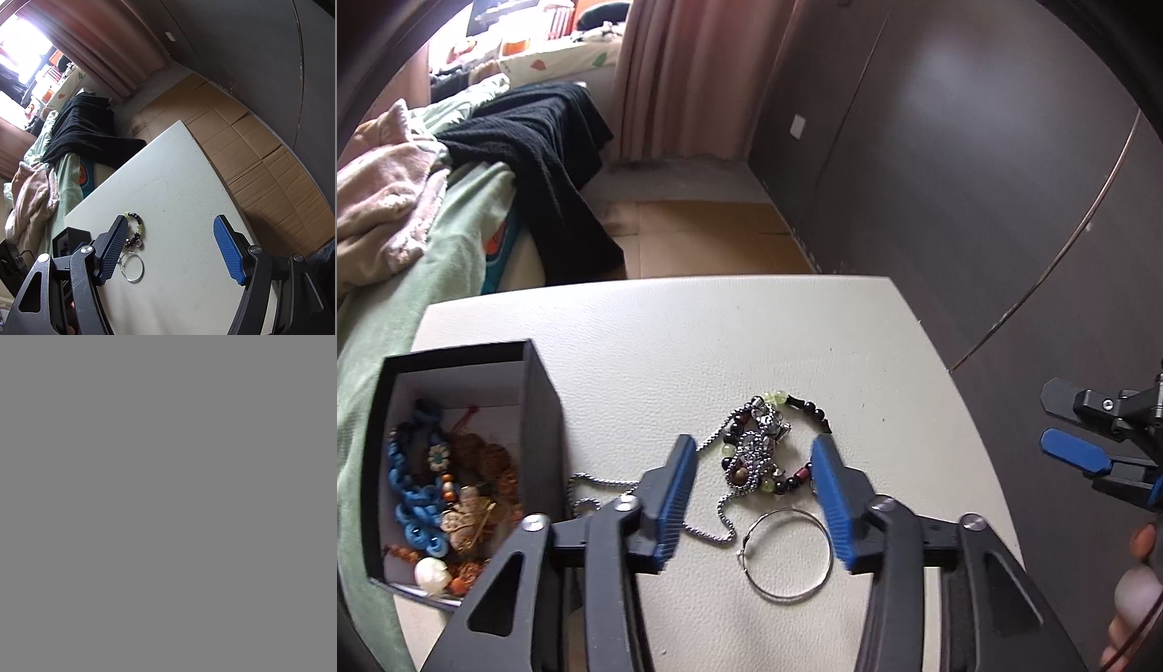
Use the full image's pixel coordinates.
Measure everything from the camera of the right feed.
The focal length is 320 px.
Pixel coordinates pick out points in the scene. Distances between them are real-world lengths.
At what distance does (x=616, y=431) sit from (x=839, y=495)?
12.4 cm

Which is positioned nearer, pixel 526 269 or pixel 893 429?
pixel 893 429

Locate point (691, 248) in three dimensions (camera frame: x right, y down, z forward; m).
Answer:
(-0.182, -0.278, 0.970)

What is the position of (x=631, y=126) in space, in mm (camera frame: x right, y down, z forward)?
(-501, -903, 1087)

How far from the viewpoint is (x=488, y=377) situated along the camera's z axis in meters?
0.12

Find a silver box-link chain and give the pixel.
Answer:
(607, 483)

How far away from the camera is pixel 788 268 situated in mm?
1009

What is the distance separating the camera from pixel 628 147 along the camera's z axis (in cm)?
116.5

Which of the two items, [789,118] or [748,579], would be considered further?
[789,118]

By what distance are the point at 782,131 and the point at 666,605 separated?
1.44m

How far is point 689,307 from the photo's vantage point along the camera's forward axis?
0.726 ft

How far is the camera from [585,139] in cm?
73.8

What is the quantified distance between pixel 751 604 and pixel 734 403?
113 mm

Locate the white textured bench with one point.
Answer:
(750, 331)

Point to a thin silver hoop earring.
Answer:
(791, 557)

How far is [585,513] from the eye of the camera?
123 millimetres

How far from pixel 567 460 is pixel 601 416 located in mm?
31

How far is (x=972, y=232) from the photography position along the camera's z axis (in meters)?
0.49

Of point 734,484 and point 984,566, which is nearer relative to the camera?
point 984,566

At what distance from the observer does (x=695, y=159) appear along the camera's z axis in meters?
1.37

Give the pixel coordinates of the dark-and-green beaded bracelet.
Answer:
(776,450)

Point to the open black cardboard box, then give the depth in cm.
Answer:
[542, 408], 11.7 cm
